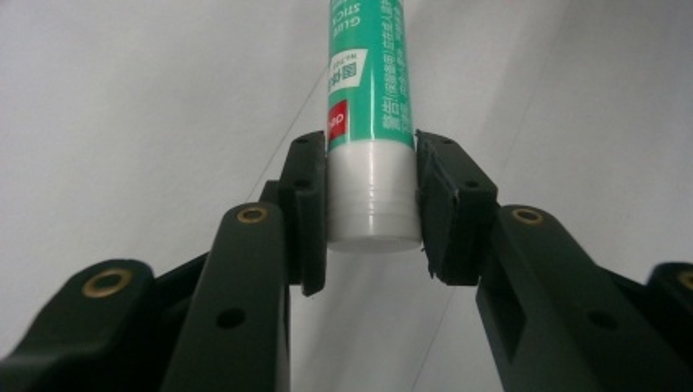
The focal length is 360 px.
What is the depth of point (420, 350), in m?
0.136
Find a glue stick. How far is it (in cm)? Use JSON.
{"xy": [373, 226], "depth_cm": 7.7}
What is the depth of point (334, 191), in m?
0.083
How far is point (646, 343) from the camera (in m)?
0.048
